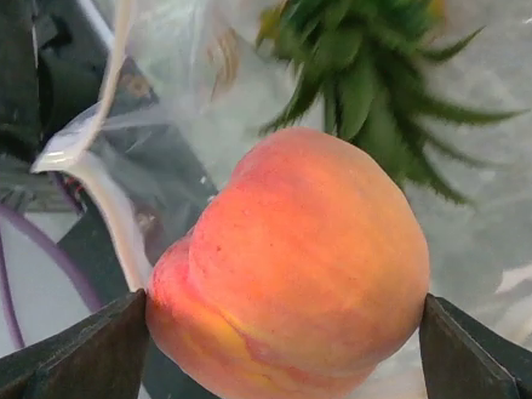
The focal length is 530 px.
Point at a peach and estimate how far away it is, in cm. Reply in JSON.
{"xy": [295, 268], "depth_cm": 12.2}
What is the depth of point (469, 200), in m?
0.28
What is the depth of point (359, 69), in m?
0.28
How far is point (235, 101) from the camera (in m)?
0.32
